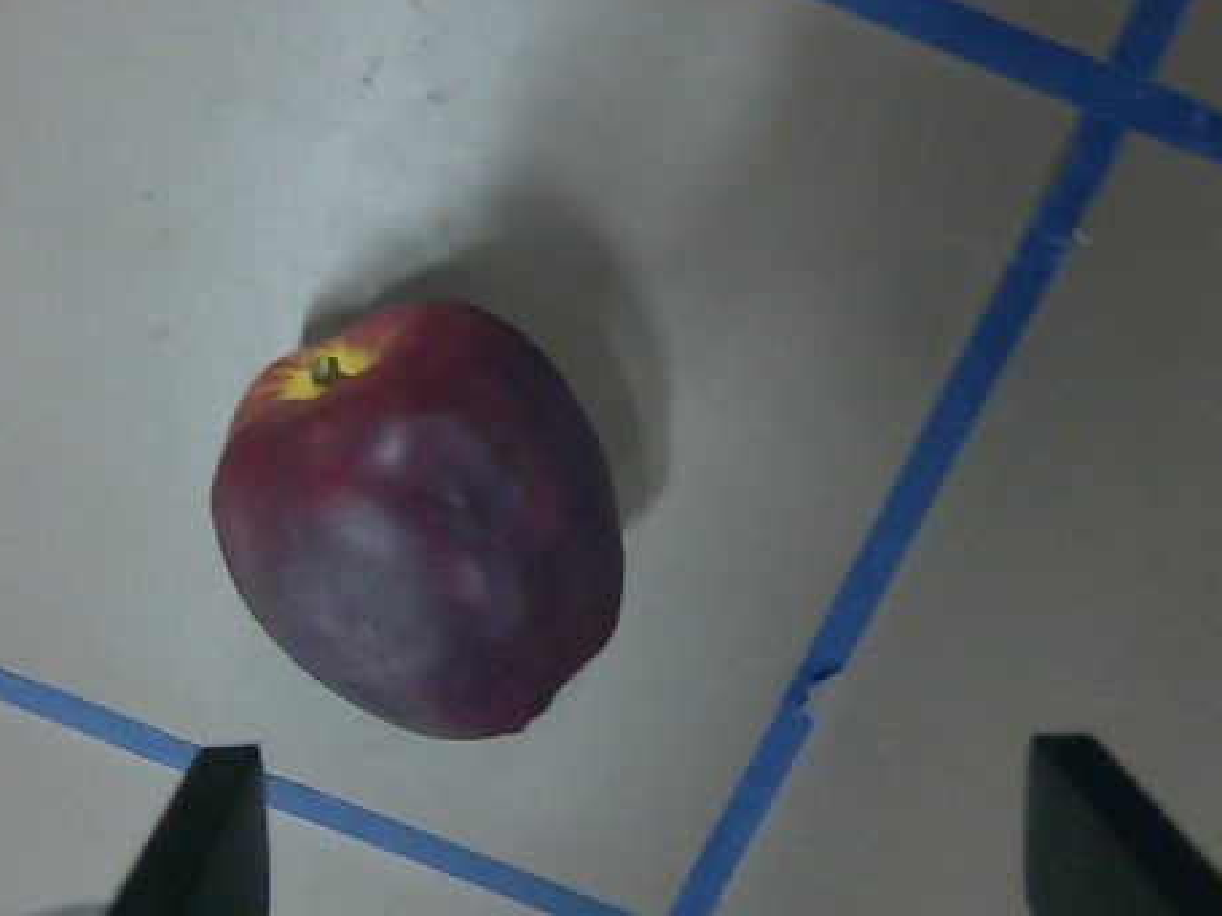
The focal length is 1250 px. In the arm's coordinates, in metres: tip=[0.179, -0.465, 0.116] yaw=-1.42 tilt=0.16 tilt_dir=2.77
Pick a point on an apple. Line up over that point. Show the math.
Apple: pixel (412, 487)
Spot straight below the gripper: (643, 433)
Error right in the picture ≈ -0.042 m
Error up in the picture ≈ 0.010 m (measured in the arm's xy plane; from this camera angle, the point appears below the landing spot)
Picture right, in the arm's axes = (cos(yaw), sin(yaw)) = (cos(-1.42), sin(-1.42)) = (0.150, -0.989)
Picture up, in the arm's axes = (-sin(yaw), cos(yaw)) = (0.989, 0.150)
Move = error right × picture right + error up × picture up = -0.042 × (0.150, -0.989) + 0.010 × (0.989, 0.150) = (0.004, 0.043) m
New position = tip + move = (0.179, -0.465) + (0.004, 0.043) = (0.183, -0.422) m
Length of the move = √(0.004² + 0.043²) = 0.043 m
Already lined up (within 0.02 m)? 0.043 ≥ 0.02, so no
